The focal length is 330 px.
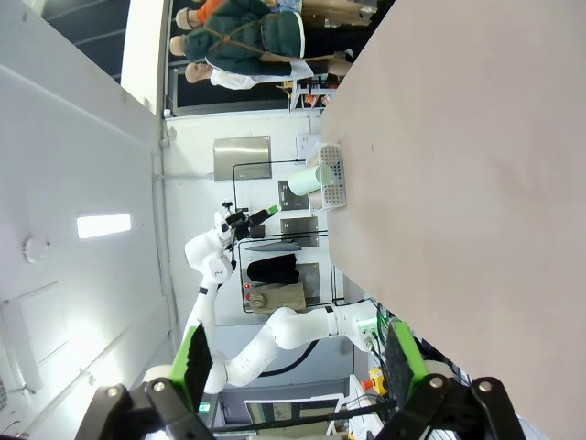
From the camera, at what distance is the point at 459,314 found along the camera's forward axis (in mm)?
415

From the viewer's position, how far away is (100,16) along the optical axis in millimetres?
2995

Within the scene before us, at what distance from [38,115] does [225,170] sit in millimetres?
2716

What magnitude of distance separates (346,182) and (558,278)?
77.1 centimetres

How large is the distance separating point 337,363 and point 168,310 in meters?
2.487

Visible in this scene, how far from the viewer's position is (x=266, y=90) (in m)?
4.128

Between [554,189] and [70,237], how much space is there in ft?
8.579

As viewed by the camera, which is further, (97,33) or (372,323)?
(97,33)

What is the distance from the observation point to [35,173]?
1633 millimetres

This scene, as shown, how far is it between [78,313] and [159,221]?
2.052 metres

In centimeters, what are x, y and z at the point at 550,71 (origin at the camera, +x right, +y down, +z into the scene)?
(22.7, -14.4, 20.6)

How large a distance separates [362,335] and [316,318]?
0.174 m

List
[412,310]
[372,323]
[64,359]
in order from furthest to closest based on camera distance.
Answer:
[64,359]
[372,323]
[412,310]

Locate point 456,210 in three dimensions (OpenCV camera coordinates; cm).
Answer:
(21.6, -3.1, 41.1)

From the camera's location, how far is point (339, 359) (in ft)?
15.041

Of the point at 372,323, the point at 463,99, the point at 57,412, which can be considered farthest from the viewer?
the point at 57,412

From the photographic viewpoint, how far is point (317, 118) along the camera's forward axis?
431.0 cm

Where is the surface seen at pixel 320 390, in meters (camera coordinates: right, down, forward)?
(0.376, 2.360, 4.635)

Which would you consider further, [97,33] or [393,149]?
[97,33]

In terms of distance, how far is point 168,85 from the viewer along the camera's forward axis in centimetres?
390.8

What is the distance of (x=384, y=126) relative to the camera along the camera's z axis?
63.3 cm

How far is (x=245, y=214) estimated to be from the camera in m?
1.097

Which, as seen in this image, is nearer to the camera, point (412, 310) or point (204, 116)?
point (412, 310)
